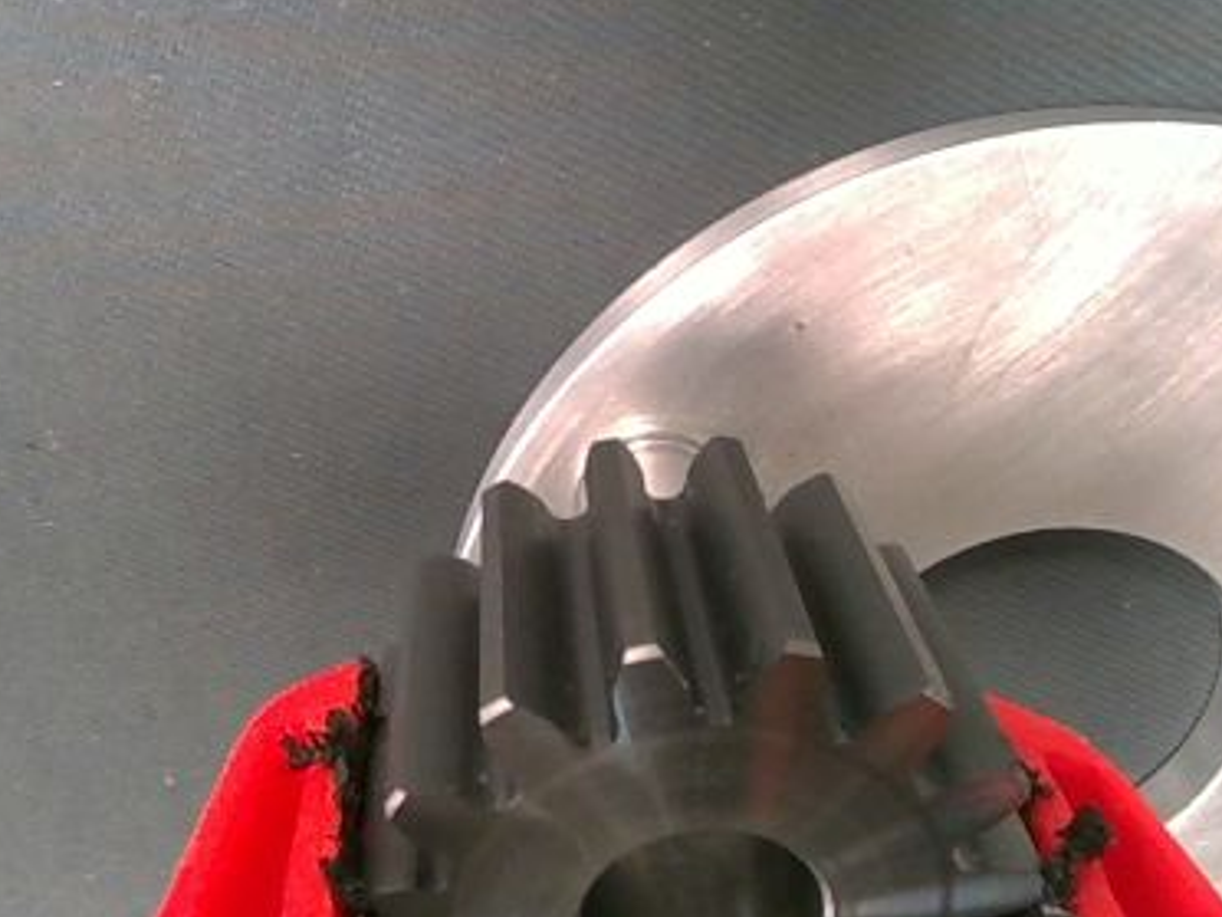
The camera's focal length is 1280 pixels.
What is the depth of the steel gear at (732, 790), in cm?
7.5
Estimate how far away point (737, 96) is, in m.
0.12
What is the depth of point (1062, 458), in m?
0.13
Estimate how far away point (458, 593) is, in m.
0.09
